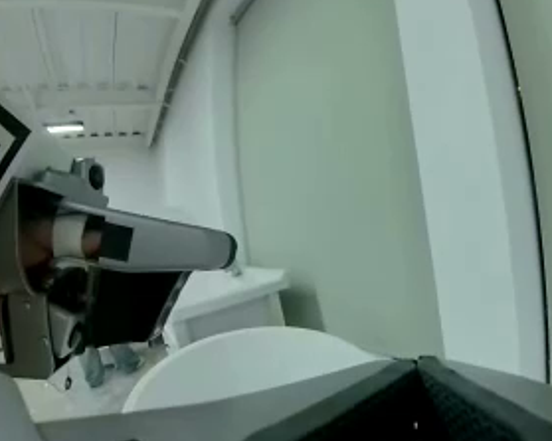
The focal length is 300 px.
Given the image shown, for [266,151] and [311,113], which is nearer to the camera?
[311,113]

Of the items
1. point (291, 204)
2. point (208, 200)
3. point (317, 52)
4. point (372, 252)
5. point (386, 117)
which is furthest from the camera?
point (208, 200)

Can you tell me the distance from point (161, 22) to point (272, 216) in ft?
6.640

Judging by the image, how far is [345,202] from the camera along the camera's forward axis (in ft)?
3.645

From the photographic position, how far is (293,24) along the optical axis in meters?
1.334

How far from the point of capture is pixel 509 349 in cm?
46.0

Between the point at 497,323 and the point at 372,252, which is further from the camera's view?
the point at 372,252

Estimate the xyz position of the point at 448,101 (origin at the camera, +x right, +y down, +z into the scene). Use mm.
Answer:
(342, -259, 530)

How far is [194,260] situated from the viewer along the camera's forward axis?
0.186m

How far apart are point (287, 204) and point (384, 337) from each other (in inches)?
30.48

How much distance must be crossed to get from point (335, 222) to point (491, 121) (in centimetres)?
78.2

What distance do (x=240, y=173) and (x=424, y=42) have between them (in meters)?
1.551

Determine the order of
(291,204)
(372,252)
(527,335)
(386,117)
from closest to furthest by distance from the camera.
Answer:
(527,335)
(386,117)
(372,252)
(291,204)

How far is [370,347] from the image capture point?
1.103 meters

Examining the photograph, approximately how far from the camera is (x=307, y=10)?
1.226 m

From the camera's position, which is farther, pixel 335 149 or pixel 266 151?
pixel 266 151

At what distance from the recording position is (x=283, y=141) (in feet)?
4.839

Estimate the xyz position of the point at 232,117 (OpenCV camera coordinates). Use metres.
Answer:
(-0.306, -0.654, 2.016)

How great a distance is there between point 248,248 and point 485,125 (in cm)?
173.5

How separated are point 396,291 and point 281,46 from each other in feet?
4.215

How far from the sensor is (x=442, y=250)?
1.932ft

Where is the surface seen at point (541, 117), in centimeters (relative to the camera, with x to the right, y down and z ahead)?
(55.6, -23.8, 45.5)

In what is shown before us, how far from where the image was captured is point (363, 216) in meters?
1.034
